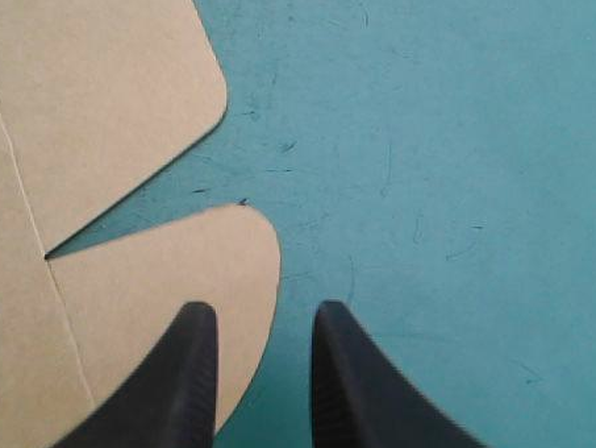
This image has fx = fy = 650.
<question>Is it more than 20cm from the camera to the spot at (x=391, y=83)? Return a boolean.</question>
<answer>True</answer>
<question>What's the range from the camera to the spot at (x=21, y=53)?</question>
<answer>About 25.7cm.</answer>
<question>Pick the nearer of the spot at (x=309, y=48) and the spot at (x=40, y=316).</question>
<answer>I'd say the spot at (x=40, y=316).</answer>
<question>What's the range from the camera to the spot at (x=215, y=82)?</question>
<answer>It's roughly 28.5cm from the lens.</answer>
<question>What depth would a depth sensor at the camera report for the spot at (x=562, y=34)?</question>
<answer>That's 30.9cm.</answer>
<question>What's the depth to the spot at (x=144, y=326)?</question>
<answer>Approximately 24.9cm.</answer>
